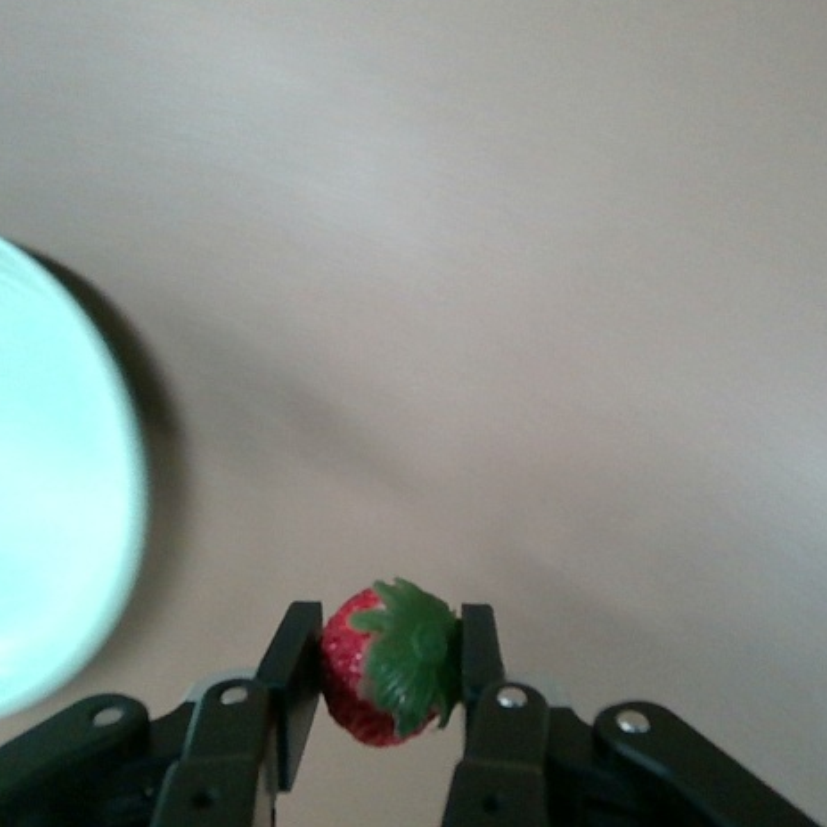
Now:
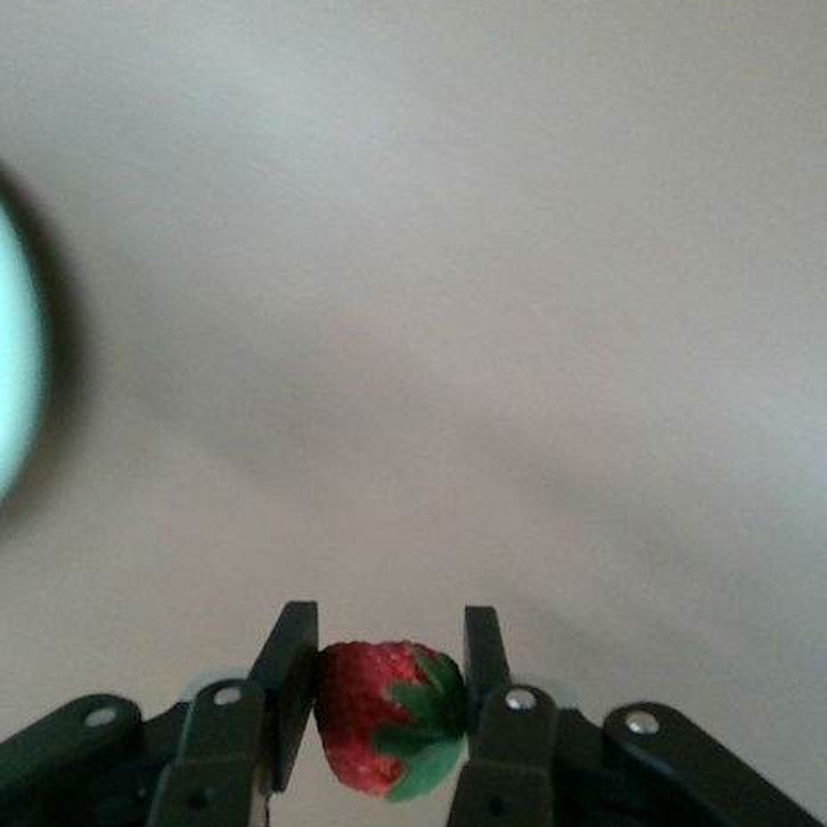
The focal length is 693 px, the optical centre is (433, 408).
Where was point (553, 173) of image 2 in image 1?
[710, 350]
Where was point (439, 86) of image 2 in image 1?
[592, 252]
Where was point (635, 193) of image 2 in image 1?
[797, 376]
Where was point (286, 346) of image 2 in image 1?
[410, 510]
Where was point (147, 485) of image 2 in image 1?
[248, 643]
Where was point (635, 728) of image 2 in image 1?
on the gripper
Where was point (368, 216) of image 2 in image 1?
[507, 381]
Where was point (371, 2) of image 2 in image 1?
[524, 161]
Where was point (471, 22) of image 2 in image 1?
[630, 189]
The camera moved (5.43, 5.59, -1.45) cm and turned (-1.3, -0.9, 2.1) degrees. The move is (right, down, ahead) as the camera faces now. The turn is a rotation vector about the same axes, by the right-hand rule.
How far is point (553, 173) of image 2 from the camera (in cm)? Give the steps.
In image 1: (710, 350)
Lens distortion: small
Corrected for the turn = (710, 350) rotated by (1.3, 0.9, -2.1) degrees = (721, 323)
Shift in x = 721 − 553 = 168 px
Pixels from centre = 721 − 433 = 288 px
Depth = (focal length × move right − pixels from centre × move ahead) ÷ shift = (693 × 5.43 − 288 × (-1.45)) ÷ 168 = (3762.99 − (-417.6)) ÷ 168 = 4180.59 ÷ 168 = 24.9 cm
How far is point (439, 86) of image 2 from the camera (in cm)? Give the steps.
In image 1: (592, 252)
Lens distortion: small
Corrected for the turn = (592, 252) rotated by (1.3, 0.9, -2.1) degrees = (598, 229)
Shift in x = 598 − 439 = 159 px
Pixels from centre = 598 − 433 = 165 px
Depth = (focal length × move right − pixels from centre × move ahead) ÷ shift = (693 × 5.43 − 165 × (-1.45)) ÷ 159 = (3762.99 − (-239.25)) ÷ 159 = 4002.24 ÷ 159 = 25.2 cm
